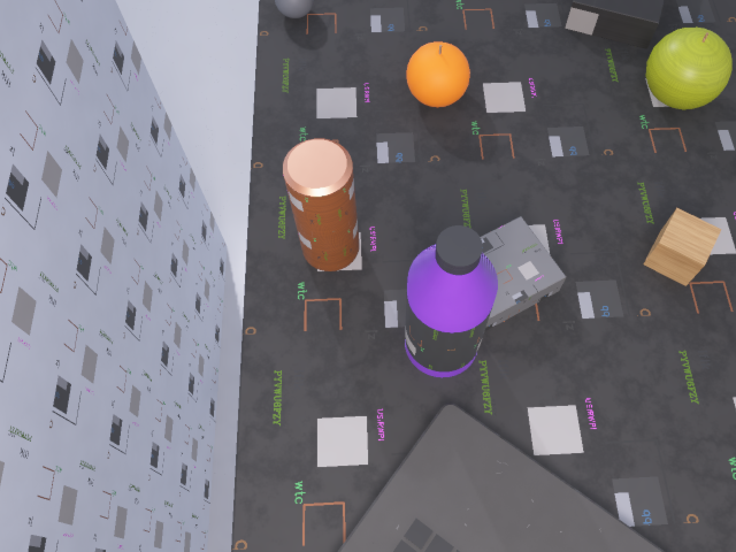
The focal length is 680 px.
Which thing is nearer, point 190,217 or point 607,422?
point 607,422

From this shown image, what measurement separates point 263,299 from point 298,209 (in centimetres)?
11.4

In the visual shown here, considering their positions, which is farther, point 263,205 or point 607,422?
point 263,205

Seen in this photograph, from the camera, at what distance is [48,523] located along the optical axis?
0.760 m

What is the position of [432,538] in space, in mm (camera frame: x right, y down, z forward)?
(49, 198, 513)

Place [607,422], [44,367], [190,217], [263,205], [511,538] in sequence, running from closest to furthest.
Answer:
1. [511,538]
2. [607,422]
3. [263,205]
4. [44,367]
5. [190,217]

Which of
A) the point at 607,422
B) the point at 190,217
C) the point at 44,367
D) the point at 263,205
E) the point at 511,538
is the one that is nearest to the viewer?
the point at 511,538

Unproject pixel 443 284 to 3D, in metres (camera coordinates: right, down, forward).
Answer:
(0.050, 0.006, 0.454)

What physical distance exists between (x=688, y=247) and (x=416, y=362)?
0.257 m

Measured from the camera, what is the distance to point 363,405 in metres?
0.572

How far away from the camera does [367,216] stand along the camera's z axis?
65.3 centimetres

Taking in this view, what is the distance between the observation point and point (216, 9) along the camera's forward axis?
2064 mm

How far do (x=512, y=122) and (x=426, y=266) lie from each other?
29.7cm

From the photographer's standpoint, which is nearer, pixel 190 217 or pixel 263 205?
pixel 263 205

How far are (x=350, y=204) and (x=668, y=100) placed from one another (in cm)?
36.0

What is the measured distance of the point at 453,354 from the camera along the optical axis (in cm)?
52.9

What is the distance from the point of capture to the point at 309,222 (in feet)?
1.799

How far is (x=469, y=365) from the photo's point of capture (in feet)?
1.906

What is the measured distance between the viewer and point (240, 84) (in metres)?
1.935

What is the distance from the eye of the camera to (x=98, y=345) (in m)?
0.911

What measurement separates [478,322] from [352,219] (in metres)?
0.148

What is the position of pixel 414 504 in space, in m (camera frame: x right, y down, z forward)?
(0.036, 0.176, 0.525)

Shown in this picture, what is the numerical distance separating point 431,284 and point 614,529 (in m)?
0.242
